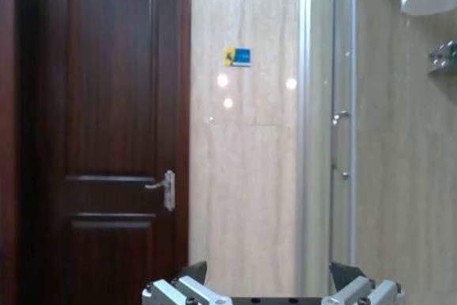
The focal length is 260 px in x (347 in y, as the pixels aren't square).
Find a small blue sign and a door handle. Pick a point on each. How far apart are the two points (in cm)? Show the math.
Small blue sign: pixel (236, 56), depth ≈ 120.7 cm
Door handle: pixel (168, 183), depth ≈ 126.4 cm
Difference in the image plane ≈ 56.2 cm
Depth difference = 126.4 − 120.7 = 5.7 cm
Total distance = √(difference in the image plane² + depth difference²) = √(56.2² + 5.7²) = 56.5 cm
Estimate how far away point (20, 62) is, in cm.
112.9
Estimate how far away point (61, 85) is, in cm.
122.7
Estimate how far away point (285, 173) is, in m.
1.228
